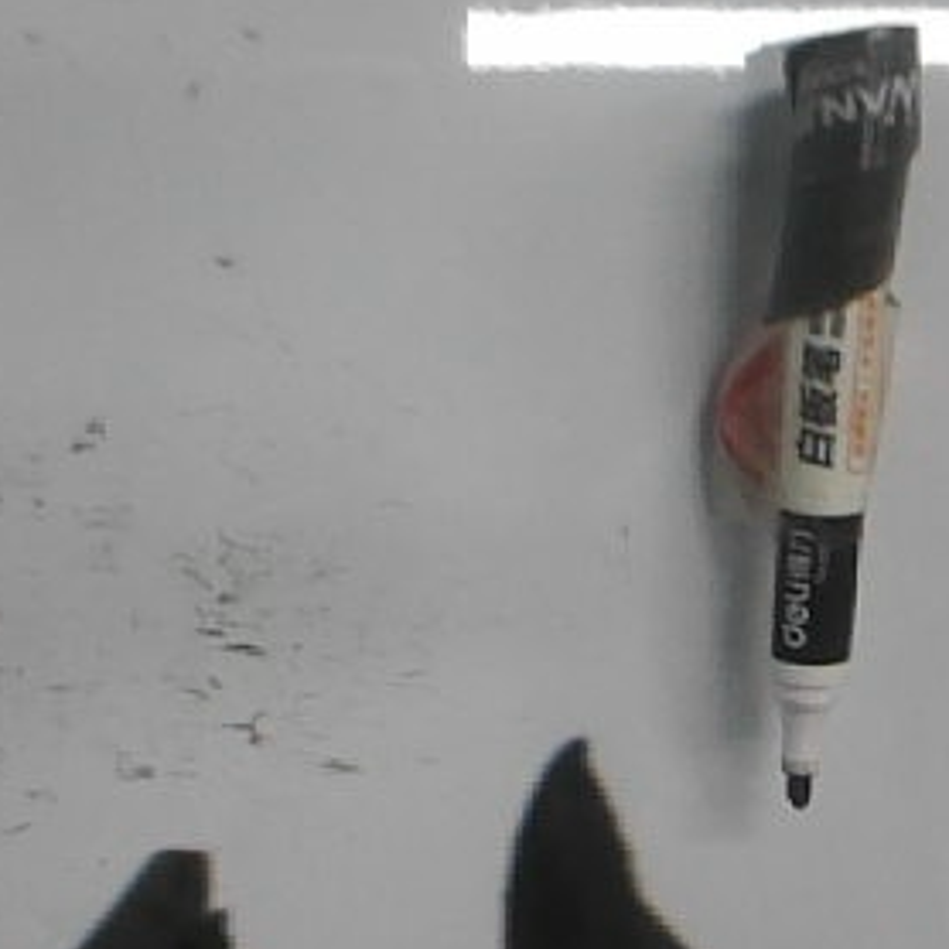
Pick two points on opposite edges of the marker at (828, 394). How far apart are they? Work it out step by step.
Real size ≈ 13.6 cm
Opposite edges: (796, 807), (857, 31)
Size in the image = √((857 - 796)² + (807 - 31)²) = 778 px
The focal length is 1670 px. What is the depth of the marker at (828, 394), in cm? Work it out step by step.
Depth = focal length × real size / size in the image = 1670 × 13.6 / 778 = 29.2 cm
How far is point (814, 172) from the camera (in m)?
0.274
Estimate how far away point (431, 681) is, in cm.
32.2
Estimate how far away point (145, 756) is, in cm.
32.5
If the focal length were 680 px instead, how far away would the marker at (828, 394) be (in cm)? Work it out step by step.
Depth = focal length × real size / size in the image = 680 × 13.6 / 778 = 11.9 cm
